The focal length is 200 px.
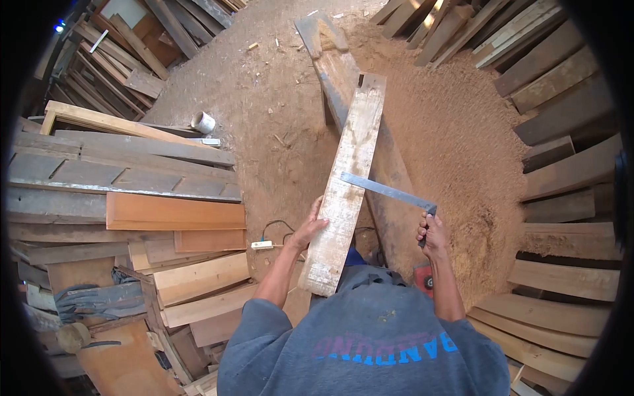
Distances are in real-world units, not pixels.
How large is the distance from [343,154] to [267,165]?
40.90 inches

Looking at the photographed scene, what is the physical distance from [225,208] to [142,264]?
0.74 metres

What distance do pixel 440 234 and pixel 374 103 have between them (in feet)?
1.58

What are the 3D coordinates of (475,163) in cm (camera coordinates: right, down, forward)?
(70.7, -16.8, 69.5)

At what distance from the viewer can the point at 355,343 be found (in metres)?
0.24

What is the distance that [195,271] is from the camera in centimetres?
103.8

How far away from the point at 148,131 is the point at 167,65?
96.05 inches

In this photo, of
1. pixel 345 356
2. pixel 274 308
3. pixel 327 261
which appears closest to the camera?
pixel 345 356

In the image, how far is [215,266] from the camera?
47.33 inches

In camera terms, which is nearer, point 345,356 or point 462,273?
point 345,356

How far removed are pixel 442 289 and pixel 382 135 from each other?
0.56m

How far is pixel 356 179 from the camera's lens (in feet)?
1.91

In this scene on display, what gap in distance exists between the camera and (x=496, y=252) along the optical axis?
632 millimetres

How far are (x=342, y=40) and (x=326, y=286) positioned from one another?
102.3 cm

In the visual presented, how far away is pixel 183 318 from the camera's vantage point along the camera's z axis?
2.648 ft

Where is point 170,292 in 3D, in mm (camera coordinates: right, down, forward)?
(-818, 508, 832)

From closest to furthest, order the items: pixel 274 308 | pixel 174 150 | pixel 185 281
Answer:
pixel 274 308, pixel 185 281, pixel 174 150

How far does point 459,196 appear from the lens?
0.77 metres

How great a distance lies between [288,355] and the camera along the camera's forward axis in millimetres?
217

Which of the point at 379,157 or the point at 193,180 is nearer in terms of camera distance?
the point at 379,157

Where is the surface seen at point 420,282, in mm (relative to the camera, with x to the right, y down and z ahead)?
(360, 284, 605)

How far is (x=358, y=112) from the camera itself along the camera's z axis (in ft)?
2.08

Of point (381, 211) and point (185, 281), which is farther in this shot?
point (185, 281)
